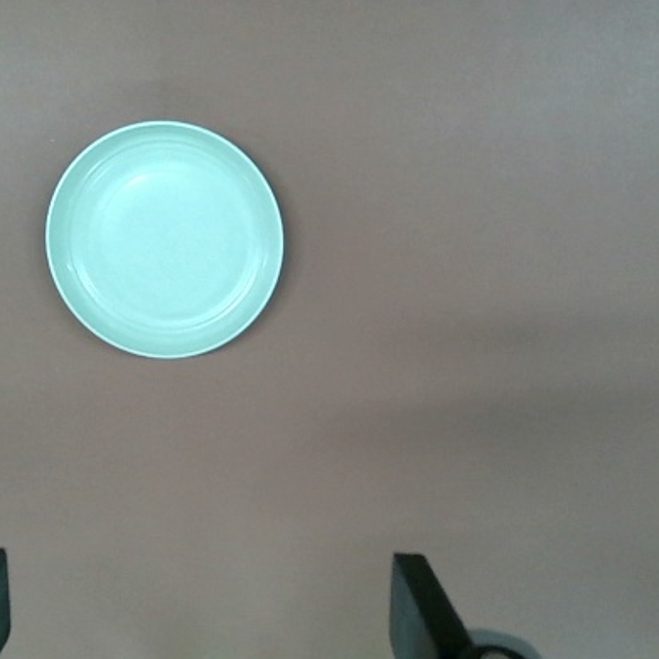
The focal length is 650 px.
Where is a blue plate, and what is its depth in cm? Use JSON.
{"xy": [164, 223], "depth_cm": 56.3}
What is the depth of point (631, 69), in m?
0.54
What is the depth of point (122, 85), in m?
0.54
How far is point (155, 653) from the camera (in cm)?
67.1
